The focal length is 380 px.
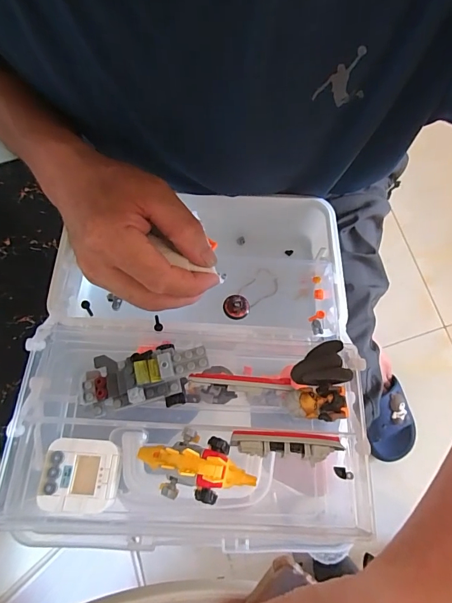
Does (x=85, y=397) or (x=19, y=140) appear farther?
(x=19, y=140)

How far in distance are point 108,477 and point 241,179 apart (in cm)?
26.6

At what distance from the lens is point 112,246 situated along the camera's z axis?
0.825 feet

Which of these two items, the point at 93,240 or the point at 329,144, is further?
the point at 329,144

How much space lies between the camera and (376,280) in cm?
44.7

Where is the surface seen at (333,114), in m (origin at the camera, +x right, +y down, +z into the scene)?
(0.075, -0.130, 0.264)

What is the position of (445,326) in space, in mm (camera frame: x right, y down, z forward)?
(512, 60, 887)

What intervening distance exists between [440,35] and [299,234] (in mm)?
264

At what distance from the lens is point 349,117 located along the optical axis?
0.866 ft

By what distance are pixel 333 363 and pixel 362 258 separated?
0.703 ft

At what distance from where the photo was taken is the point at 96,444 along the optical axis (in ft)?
0.764

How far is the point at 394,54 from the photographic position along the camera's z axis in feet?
0.696

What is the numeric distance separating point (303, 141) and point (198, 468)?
0.811ft

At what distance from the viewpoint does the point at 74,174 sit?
27.7cm

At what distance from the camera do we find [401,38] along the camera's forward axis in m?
0.203

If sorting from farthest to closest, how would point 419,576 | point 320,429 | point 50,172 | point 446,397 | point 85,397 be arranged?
1. point 446,397
2. point 320,429
3. point 50,172
4. point 85,397
5. point 419,576

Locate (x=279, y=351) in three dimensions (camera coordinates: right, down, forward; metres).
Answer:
(0.047, 0.044, 0.331)

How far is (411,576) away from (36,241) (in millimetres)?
971

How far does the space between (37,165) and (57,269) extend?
93 millimetres

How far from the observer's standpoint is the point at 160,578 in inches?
26.34

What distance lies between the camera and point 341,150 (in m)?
0.302

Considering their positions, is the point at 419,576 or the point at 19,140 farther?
the point at 19,140

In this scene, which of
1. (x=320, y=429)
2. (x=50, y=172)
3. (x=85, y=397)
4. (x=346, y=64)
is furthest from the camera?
(x=320, y=429)
